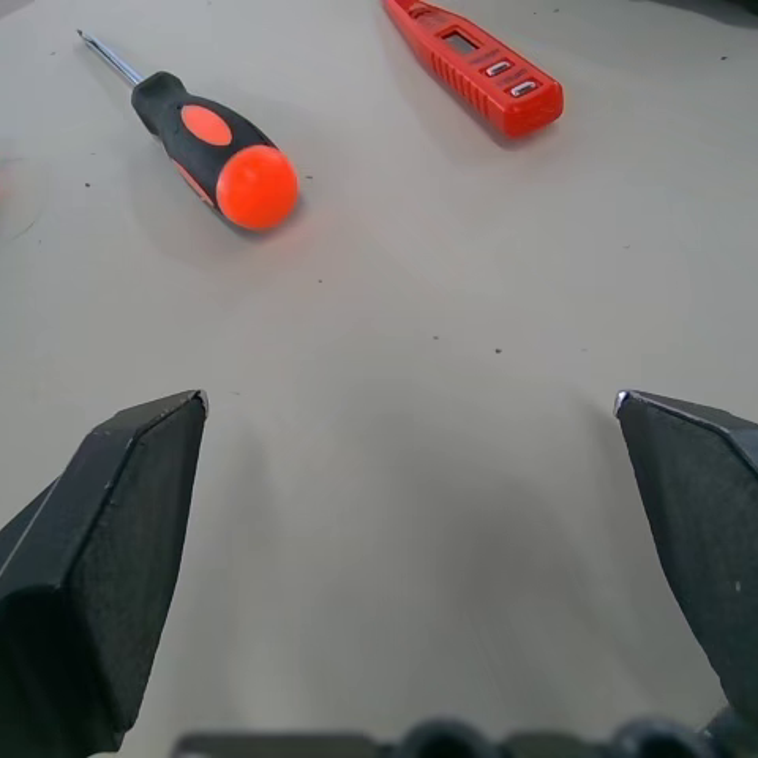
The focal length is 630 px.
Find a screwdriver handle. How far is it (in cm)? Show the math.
Pixel: (225, 157)
Endpoints: (185, 177), (244, 118)
Size in the image = sqrt((244 - 185)^2 + (177 - 118)^2) = 83 px
Physical size: about 2.3 cm
Depth = focal length * physical size / size in the image = 630 * 2.3 / 83 = 17.5 cm
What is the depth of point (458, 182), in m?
0.167
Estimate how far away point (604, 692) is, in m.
0.092
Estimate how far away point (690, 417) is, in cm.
8.3
